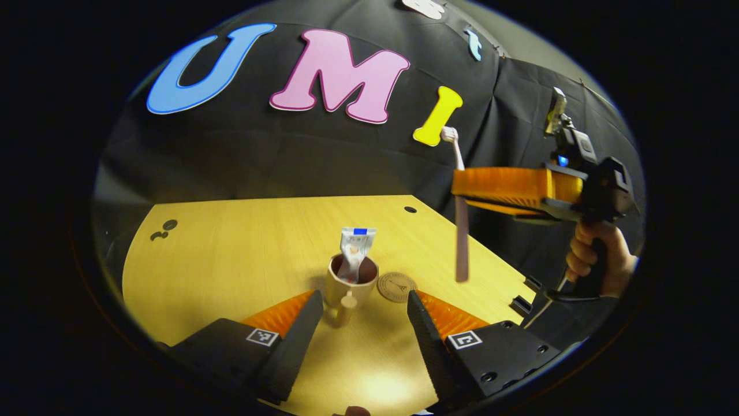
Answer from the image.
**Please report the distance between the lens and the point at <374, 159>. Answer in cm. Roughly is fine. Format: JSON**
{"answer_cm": 61}

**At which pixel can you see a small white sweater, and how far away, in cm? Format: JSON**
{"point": null, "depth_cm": null}

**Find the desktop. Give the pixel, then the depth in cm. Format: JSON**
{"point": [231, 254], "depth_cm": 30}

